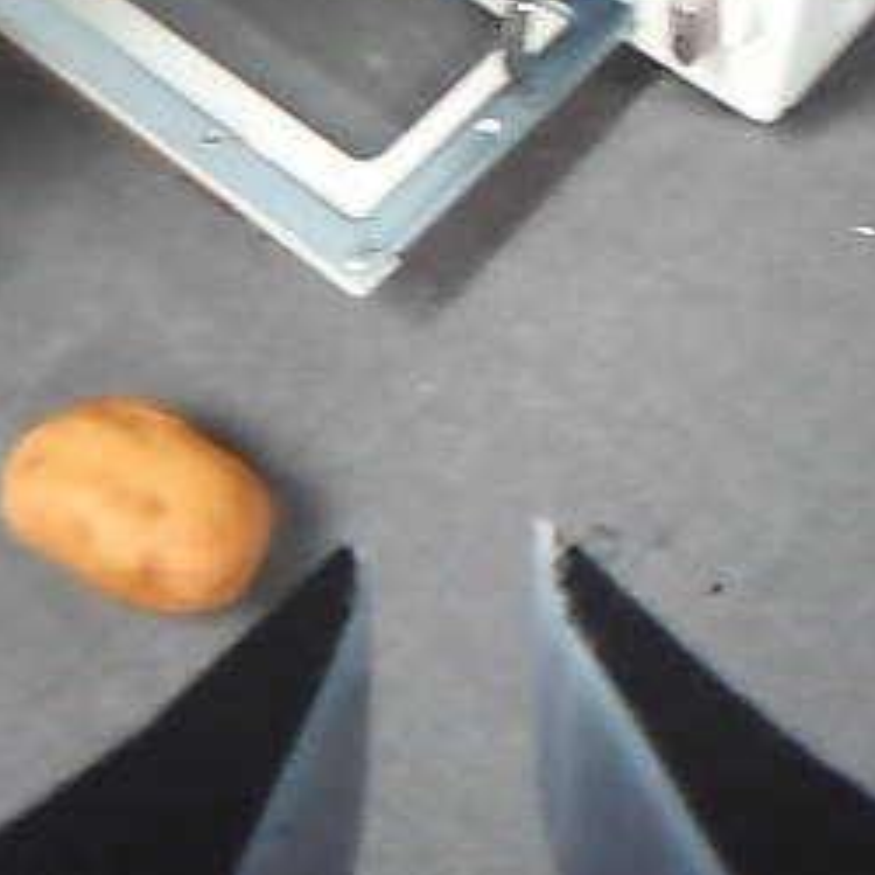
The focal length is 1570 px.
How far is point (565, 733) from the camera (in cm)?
11.1
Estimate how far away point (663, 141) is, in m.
0.621
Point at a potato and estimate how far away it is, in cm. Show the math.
Position in the image: (124, 491)
Edges: (28, 432), (255, 578)
Size in the image = √((255 - 28)² + (578 - 432)²) = 270 px
Physical size ≈ 8.9 cm
Distance from the camera = focal length × physical size / size in the image = 1570 × 8.9 / 270 = 51.8 cm
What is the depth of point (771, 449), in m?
0.558
